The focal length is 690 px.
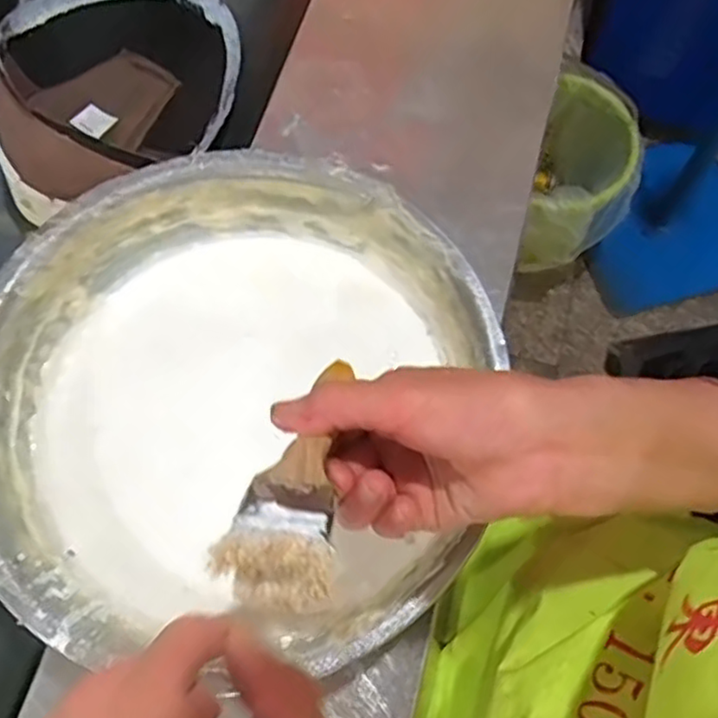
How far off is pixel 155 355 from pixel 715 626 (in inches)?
15.18

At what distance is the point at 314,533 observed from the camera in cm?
23.7

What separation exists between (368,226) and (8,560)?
0.997ft

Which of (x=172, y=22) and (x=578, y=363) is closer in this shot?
(x=172, y=22)

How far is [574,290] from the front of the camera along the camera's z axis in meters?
1.29

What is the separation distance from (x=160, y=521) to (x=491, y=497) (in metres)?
0.26

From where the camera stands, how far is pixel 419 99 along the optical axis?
2.004 ft

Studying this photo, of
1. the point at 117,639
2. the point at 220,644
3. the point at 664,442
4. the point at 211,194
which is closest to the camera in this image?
the point at 220,644

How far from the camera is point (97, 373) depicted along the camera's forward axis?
48.1 cm

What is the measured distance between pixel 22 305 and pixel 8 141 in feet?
0.58

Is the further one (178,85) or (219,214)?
(178,85)

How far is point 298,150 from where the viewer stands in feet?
1.94

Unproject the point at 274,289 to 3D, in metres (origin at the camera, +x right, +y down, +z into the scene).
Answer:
(-0.062, -0.051, 0.506)

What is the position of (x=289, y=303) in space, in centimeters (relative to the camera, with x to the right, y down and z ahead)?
(-5.1, -4.1, 50.4)

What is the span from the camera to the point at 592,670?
0.33 metres

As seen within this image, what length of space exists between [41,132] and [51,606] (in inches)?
13.86

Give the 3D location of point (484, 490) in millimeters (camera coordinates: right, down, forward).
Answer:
(52, 55, 284)

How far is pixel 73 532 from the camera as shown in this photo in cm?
43.2

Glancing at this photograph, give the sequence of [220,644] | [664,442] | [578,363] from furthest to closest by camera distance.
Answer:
[578,363], [664,442], [220,644]

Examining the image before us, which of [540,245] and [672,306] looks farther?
[672,306]

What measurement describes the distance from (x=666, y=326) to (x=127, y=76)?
3.369ft

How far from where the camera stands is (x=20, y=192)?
55.2 cm

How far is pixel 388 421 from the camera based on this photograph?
277mm
